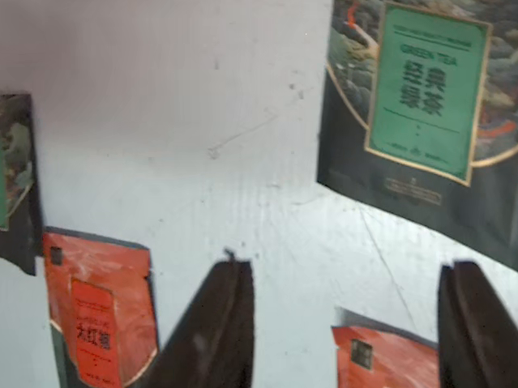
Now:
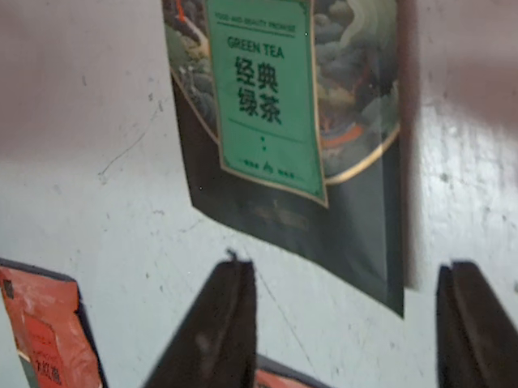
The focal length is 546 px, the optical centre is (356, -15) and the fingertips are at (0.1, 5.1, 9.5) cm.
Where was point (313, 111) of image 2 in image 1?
[474, 109]
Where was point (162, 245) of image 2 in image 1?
[269, 215]
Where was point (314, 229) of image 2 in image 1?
[447, 204]
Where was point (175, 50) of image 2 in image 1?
[336, 50]
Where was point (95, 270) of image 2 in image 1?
[177, 238]
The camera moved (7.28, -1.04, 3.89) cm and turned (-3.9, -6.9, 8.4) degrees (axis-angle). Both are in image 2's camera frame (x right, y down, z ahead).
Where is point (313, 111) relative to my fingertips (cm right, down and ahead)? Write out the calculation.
Match in image 1: (474, 109)
Lens distortion: small
Corrected for the turn = (474, 109) rotated by (3.9, 6.9, -8.4) degrees = (558, 50)
Parallax in x = 558 - 313 = 245 px
Pixels from centre = 558 - 356 = 202 px
Depth = (focal length * move right - pixels from centre * move ahead) / parallax = (546 * 7.28 - 202 * 3.89) / 245 = (3974.88 - 785.78) / 245 = 3189.1 / 245 = 13.0 cm
Right of the camera ~ -1.0 cm
Down from the camera ~ 2.8 cm
Offset = (right, down, depth) - fingertips = (-1.0, 2.8, 13.0) - (0.1, 5.1, 9.5) = (-1.1, -2.3, 3.5) cm
Between the fingers? no
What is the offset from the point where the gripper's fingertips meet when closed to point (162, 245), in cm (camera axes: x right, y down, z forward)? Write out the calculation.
Match in image 1: (269, 215)
Lens distortion: small
Corrected for the turn = (269, 215) rotated by (3.9, 6.9, -8.4) degrees = (367, 176)
Parallax in x = 367 - 162 = 205 px
Pixels from centre = 367 - 356 = 11 px
Depth = (focal length * move right - pixels from centre * move ahead) / parallax = (546 * 7.28 - 11 * 3.89) / 205 = (3974.88 - 42.79) / 205 = 3932.09 / 205 = 19.2 cm
Right of the camera ~ -6.8 cm
Down from the camera ~ 8.5 cm
Offset = (right, down, depth) - fingertips = (-6.8, 8.5, 19.2) - (0.1, 5.1, 9.5) = (-6.9, 3.4, 9.7) cm
Between the fingers? no
